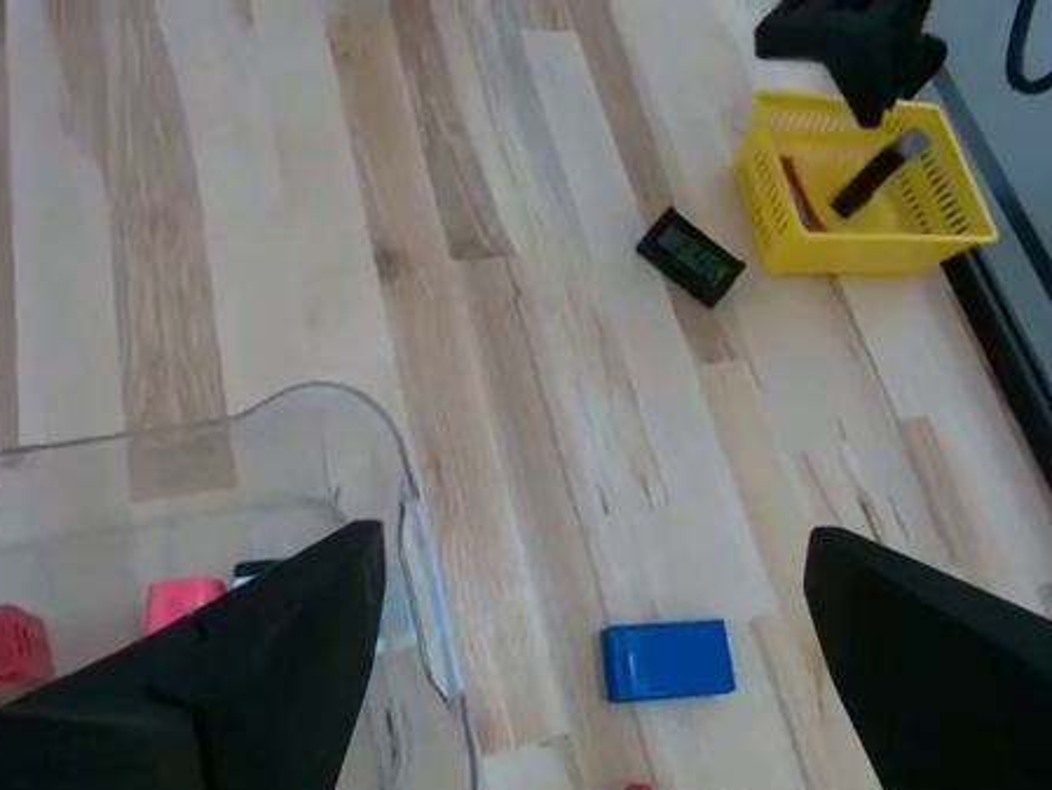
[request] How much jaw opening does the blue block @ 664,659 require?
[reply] 3.4 centimeters
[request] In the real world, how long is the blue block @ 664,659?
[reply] 6.4 centimeters
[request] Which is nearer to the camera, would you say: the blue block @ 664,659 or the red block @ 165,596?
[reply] The red block
